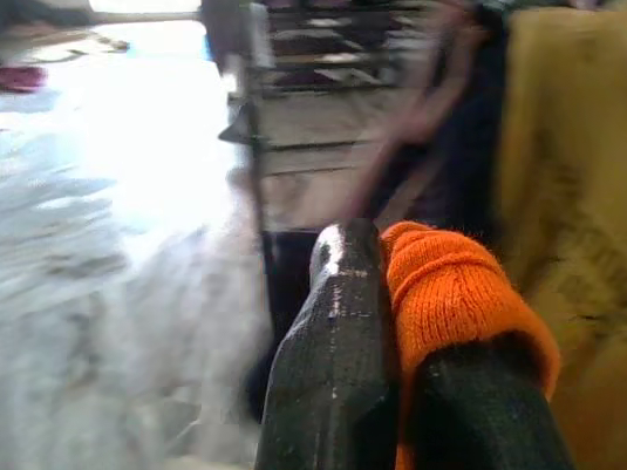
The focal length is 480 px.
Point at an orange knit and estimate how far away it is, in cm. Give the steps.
Position in the image: (459, 301)
Opposite edges: (395, 326), (531, 312)
Span in pixels = sqrt((531 - 395)^2 + (326 - 312)^2) = 137 px
Real span ≈ 1.8 cm
Depth = focal length * real span / span in pixels = 480 * 1.8 / 137 = 6.3 cm
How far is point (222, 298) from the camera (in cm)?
104.5
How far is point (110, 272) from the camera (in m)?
1.085
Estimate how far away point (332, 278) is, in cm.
6.9
